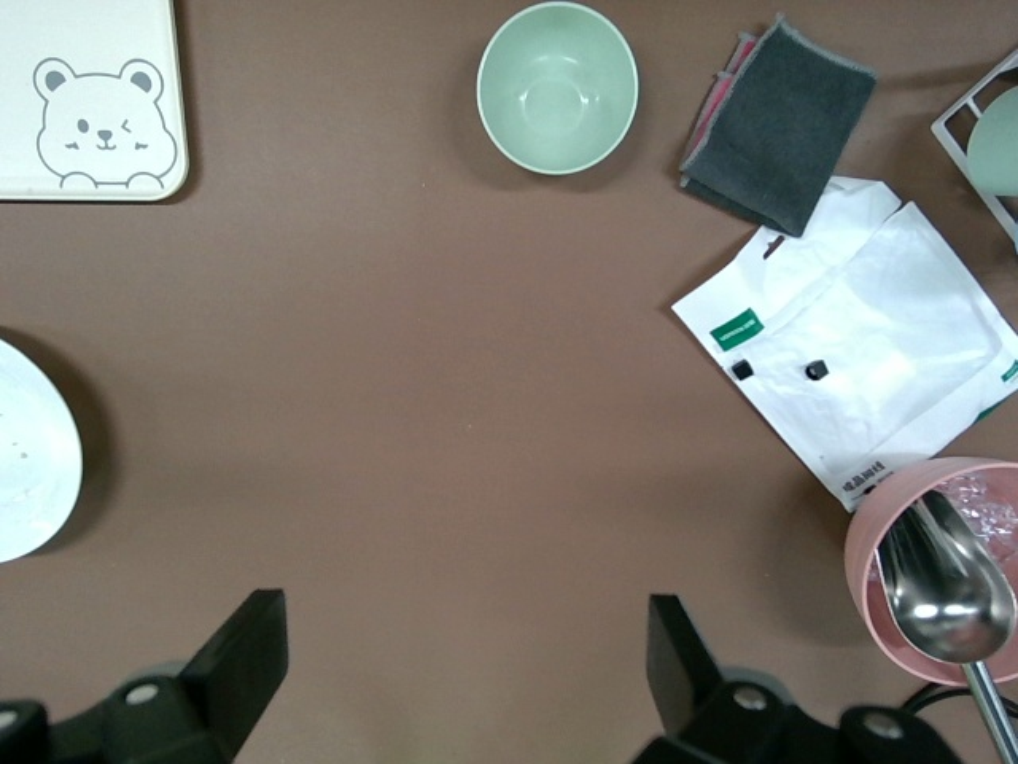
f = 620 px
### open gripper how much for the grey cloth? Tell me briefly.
Maybe 10.4cm.

